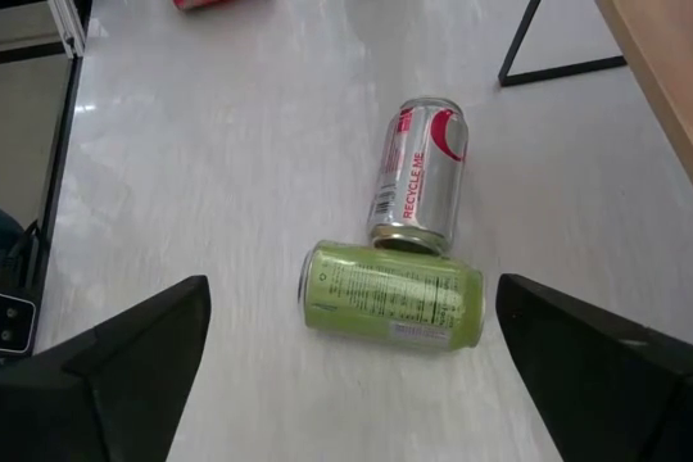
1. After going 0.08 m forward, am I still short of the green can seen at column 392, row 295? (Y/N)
Y.
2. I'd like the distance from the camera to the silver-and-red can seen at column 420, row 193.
0.295 m.
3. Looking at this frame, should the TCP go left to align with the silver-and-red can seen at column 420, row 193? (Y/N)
N.
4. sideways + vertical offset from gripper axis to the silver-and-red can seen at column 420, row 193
Right by 0.063 m / down by 0.023 m.
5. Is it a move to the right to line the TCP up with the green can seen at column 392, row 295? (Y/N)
Y.
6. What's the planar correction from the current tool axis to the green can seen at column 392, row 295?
Right by 0.038 m / down by 0.079 m.
